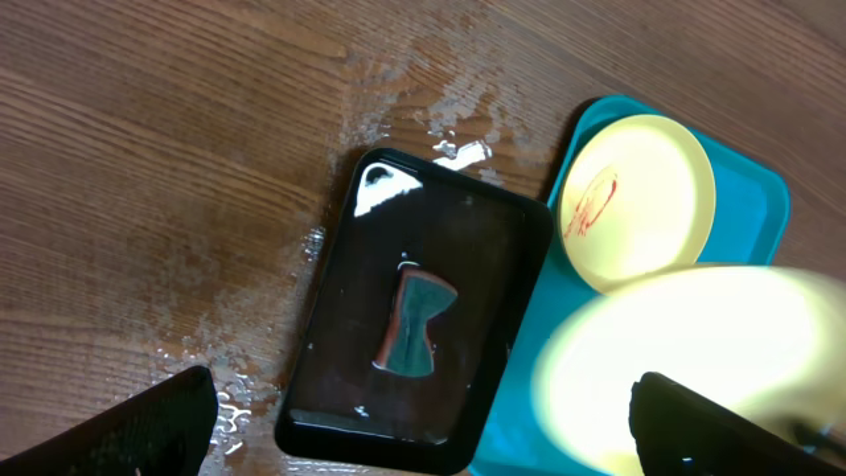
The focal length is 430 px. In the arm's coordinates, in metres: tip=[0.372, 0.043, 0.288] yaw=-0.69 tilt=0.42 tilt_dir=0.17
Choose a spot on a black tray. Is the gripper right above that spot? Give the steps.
Black tray: at (332, 385)
Where the gripper would land: (330, 230)
Gap right in the image ≈ -0.002 m
Gap up in the image ≈ -0.143 m
Image right, in the arm's axes = (cos(yaw), sin(yaw)) = (cos(-0.69), sin(-0.69)) = (0.771, -0.637)
Image up, in the arm's axes = (-sin(yaw), cos(yaw)) = (0.637, 0.771)
Move = gap right * image right + gap up * image up = -0.002 * (0.771, -0.637) + (-0.143) * (0.637, 0.771) = (-0.093, -0.109) m
Goal = tip + move = (0.372, 0.043) + (-0.093, -0.109) = (0.279, -0.066) m
Length of the move = sqrt((-0.093)^2 + (-0.109)^2) = 0.143 m
Lined up (within 0.02 m)? 0.143 >= 0.02, so no
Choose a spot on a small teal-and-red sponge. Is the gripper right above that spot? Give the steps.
Small teal-and-red sponge: at (417, 317)
Where the gripper would land: (330, 230)
Gap right in the image ≈ 0.078 m
Gap up in the image ≈ -0.085 m
Image right, in the arm's axes = (cos(yaw), sin(yaw)) = (cos(-0.69), sin(-0.69)) = (0.771, -0.637)
Image up, in the arm's axes = (-sin(yaw), cos(yaw)) = (0.637, 0.771)
Move = gap right * image right + gap up * image up = 0.078 * (0.771, -0.637) + (-0.085) * (0.637, 0.771) = (0.006, -0.115) m
Goal = tip + move = (0.372, 0.043) + (0.006, -0.115) = (0.378, -0.072) m
Length of the move = sqrt(0.006^2 + (-0.115)^2) = 0.115 m
Lined up (within 0.02 m)? 0.115 >= 0.02, so no
